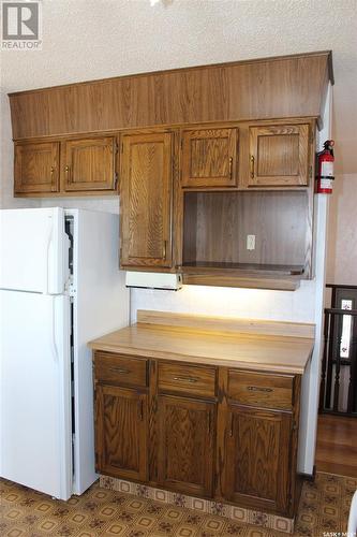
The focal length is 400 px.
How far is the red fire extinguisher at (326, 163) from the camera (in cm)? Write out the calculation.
Edges: (326, 140), (326, 194)
Physical span ≈ 32.3 cm
Apparent span = 194 − 140 = 54 px
Distance = focal length × physical span ÷ apparent span = 400 × 32.3 ÷ 54 = 239.3 cm
